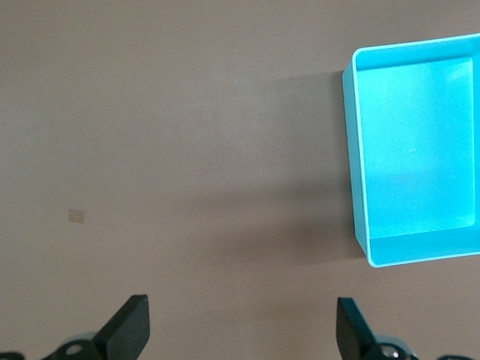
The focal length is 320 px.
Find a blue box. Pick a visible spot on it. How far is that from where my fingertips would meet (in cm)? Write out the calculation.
Where the fingertips would meet: at (245, 305), depth ~ 16.4 cm
Blue box: at (436, 107), depth ~ 55.3 cm
Forward = object depth - fingertip depth = 55.3 - 16.4 = 38.9 cm
Right of the fingertips ~ 30.6 cm
Down from the fingertips ~ -20.2 cm
Straight-line distance = sqrt(forward**2 + right**2 + down**2) = sqrt(38.9**2 + 30.6**2 + (-20.2)**2) = 53.5 cm
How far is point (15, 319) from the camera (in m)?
0.593
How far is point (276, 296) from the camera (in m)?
0.592
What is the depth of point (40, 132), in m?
0.545
